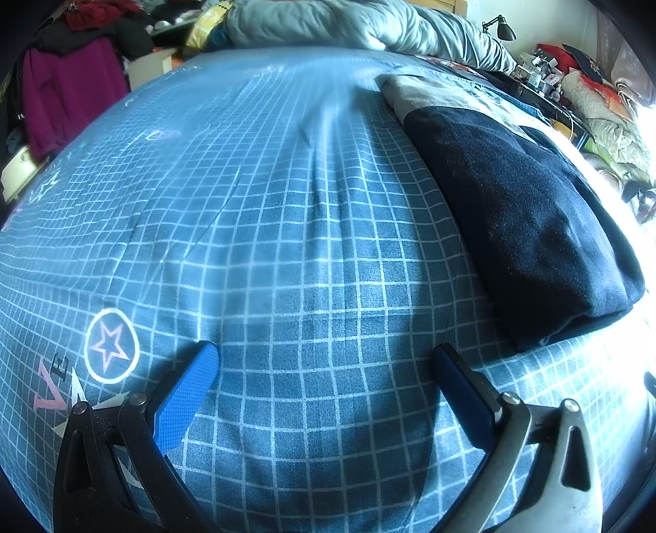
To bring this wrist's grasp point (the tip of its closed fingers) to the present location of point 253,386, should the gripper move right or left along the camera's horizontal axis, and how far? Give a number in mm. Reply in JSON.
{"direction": "left", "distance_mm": 31}

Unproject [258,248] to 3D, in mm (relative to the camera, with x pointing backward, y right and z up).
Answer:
(-134, -37, 14)

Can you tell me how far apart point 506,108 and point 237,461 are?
0.882 m

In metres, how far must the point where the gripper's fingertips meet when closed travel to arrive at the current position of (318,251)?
0.047

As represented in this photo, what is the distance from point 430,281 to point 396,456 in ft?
0.294

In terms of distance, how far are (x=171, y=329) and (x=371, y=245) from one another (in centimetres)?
11.5

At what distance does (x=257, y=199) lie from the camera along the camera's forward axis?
15.3 cm

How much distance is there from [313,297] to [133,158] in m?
0.246

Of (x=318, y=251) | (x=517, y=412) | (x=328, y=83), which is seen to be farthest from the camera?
(x=328, y=83)

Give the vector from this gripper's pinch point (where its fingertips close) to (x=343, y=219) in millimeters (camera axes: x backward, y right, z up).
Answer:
(-15, 11, 67)

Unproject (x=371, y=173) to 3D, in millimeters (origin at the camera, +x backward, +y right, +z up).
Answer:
(-172, 33, 73)

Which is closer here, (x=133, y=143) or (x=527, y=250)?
(x=527, y=250)

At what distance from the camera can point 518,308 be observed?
97 millimetres

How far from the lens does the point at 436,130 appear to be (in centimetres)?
17.4

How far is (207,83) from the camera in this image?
1.172ft

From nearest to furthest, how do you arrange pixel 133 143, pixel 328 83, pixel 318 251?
pixel 318 251 → pixel 133 143 → pixel 328 83

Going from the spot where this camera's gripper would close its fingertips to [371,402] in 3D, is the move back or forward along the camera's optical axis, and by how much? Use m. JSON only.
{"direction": "back", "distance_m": 0.033}

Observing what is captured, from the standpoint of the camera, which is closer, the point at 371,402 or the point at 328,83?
the point at 371,402

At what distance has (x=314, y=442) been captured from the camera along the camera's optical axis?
0.087 m

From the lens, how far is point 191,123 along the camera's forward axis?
226 mm

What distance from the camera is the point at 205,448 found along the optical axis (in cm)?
7.9

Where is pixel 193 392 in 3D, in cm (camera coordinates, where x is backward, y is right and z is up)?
(-8.0, -5.1, -4.6)

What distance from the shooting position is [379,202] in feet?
0.509

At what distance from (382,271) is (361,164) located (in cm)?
9.5

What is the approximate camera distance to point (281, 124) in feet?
0.716

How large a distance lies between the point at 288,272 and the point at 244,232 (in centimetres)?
3.8
